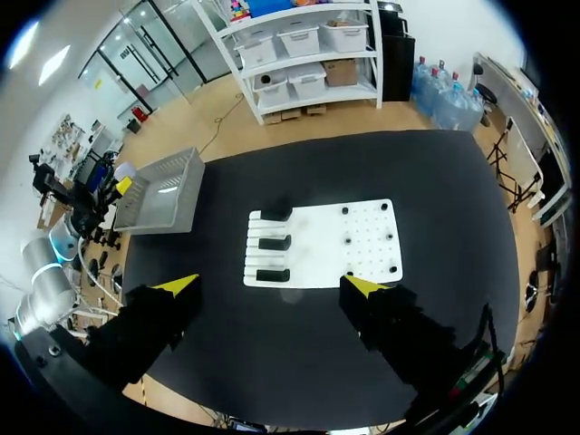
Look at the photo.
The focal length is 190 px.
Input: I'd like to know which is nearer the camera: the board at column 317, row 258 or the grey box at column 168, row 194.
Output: board
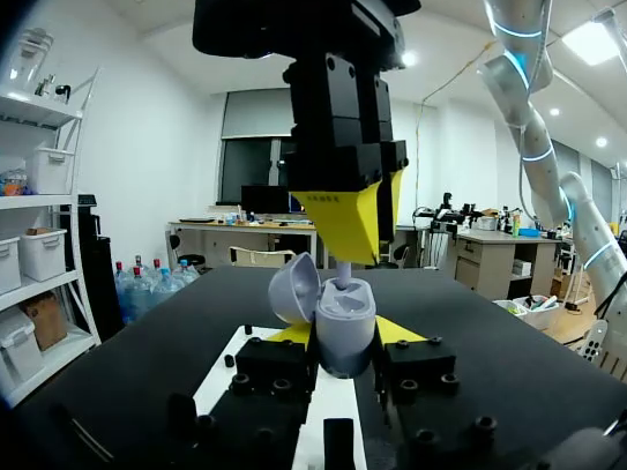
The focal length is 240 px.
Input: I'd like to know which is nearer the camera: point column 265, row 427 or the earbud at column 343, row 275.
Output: point column 265, row 427
